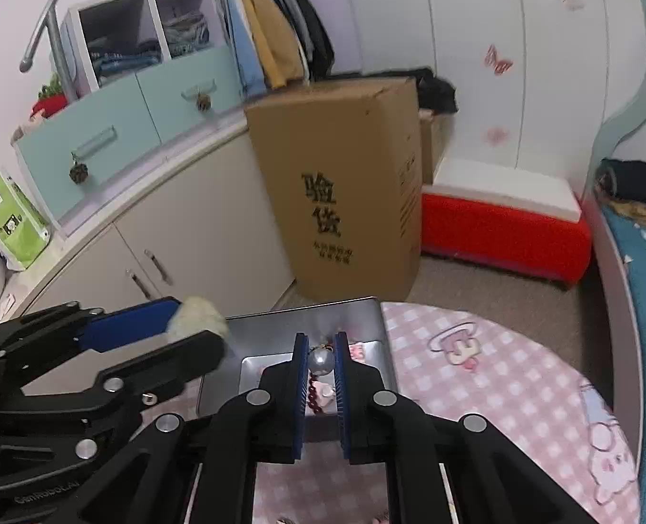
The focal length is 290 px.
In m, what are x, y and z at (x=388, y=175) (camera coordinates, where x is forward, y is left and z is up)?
(0.722, -0.168, 0.223)

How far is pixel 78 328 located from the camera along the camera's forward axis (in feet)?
0.337

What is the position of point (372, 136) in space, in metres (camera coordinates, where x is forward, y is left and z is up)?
(0.649, -0.118, 0.300)

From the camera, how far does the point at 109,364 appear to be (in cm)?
57.5

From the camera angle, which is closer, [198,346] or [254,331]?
[198,346]

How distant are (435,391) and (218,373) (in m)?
0.187

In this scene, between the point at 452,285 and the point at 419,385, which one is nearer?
the point at 419,385

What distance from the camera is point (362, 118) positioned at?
622mm

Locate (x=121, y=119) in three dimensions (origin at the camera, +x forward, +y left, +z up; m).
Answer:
(0.566, 0.525, 0.376)

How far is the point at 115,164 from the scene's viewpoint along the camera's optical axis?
597mm

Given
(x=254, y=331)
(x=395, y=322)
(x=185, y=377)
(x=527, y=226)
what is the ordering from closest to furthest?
(x=185, y=377) → (x=254, y=331) → (x=395, y=322) → (x=527, y=226)

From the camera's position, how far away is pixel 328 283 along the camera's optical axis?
114.6cm

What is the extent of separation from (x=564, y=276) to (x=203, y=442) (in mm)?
1372

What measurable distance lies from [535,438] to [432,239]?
43.78 inches

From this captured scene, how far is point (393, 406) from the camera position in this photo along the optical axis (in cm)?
7.4

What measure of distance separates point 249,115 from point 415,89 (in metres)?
0.520

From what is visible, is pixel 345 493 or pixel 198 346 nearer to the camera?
pixel 198 346

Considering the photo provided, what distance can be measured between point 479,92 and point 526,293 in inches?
35.14

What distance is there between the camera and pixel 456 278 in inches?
47.44

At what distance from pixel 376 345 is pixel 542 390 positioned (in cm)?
17.1

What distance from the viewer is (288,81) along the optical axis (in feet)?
3.004

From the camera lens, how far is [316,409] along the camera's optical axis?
0.754 ft

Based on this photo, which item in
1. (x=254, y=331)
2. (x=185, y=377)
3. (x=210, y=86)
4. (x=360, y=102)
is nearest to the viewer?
(x=185, y=377)
